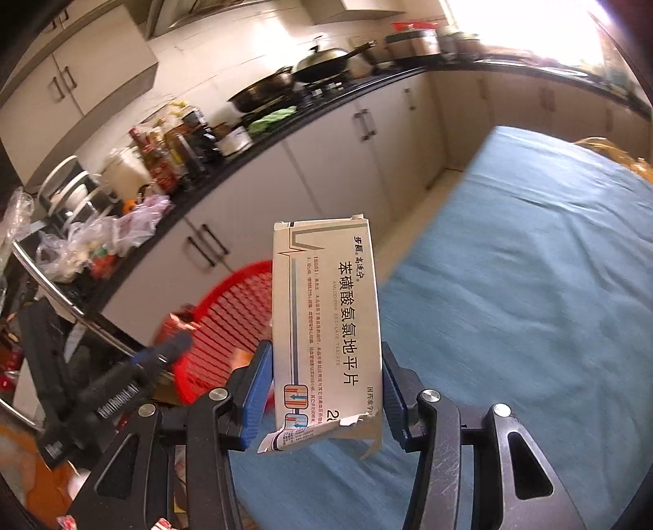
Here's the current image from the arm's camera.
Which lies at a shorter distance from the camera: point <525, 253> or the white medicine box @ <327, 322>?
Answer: The white medicine box @ <327, 322>
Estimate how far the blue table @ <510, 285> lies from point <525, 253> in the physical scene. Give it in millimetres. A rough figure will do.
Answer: Around 45 millimetres
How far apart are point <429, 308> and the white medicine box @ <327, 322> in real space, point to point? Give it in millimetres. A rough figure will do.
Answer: Around 119 millimetres
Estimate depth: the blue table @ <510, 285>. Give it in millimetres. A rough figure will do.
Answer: Around 170 millimetres
